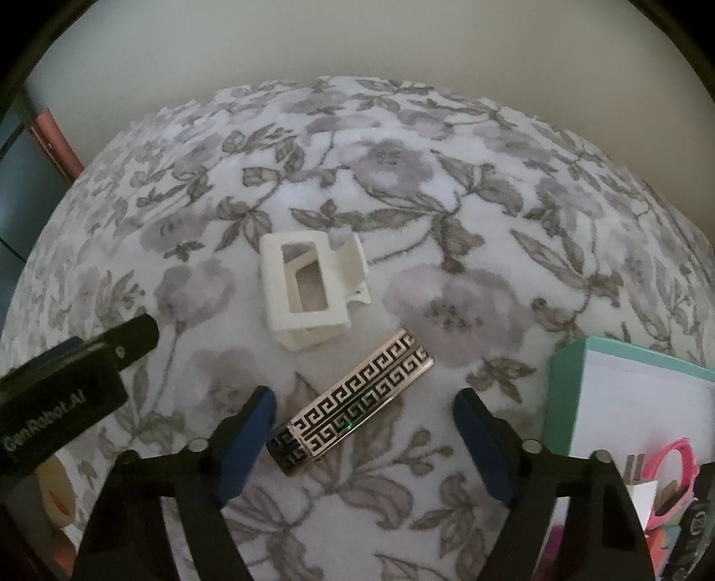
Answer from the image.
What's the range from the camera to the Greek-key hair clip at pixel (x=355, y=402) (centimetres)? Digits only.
11.1
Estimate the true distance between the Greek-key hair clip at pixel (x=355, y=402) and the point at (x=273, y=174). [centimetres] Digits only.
17.3
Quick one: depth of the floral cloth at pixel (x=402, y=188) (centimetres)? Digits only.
16.6
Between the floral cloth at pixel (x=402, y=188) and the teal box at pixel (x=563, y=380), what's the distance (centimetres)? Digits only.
14.7
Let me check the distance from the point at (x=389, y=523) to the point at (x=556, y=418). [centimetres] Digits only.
9.0
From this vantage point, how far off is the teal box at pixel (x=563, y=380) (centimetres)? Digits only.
10.2
